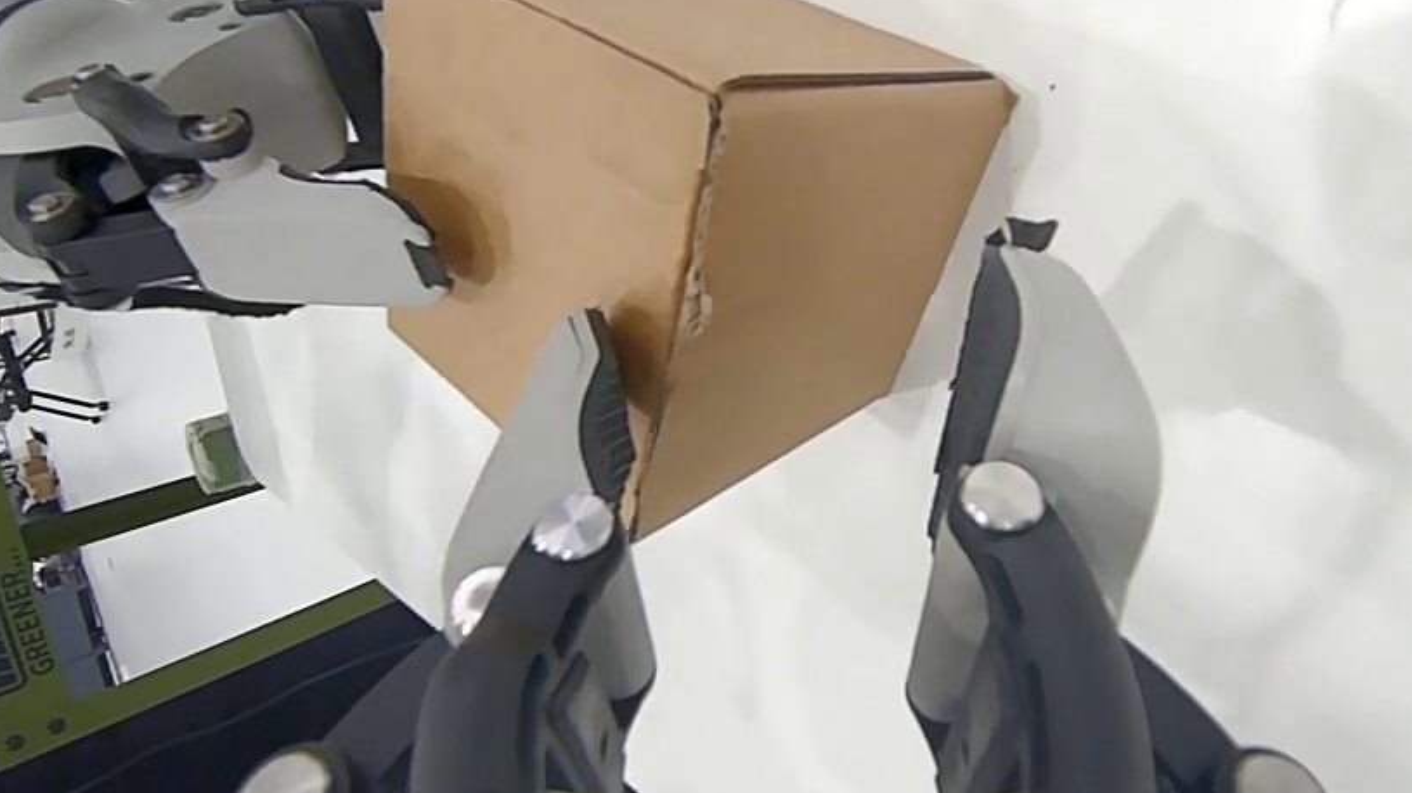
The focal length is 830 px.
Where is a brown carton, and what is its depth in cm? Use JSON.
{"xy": [738, 168], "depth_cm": 11.1}
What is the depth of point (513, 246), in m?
0.140
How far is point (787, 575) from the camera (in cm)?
24.1
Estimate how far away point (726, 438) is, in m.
0.147
